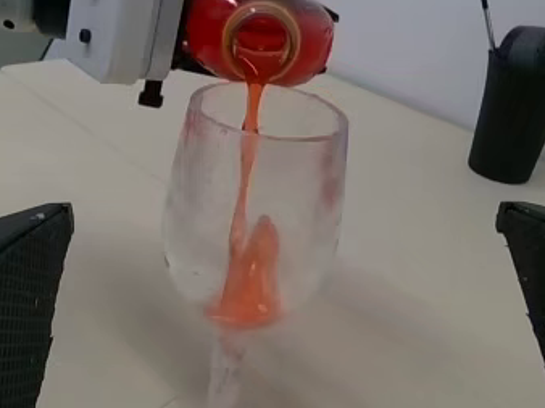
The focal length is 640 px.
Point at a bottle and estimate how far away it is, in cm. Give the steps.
Position in the image: (252, 31)
Endpoints: (187, 24), (332, 41)
Size in the image = sqrt((332 - 187)**2 + (41 - 24)**2) = 146 px
Real size ~ 5.9 cm
Depth = focal length * real size / size in the image = 640 * 5.9 / 146 = 25.9 cm
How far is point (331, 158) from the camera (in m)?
0.228
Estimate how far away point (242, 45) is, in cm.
24.8
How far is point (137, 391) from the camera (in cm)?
34.0
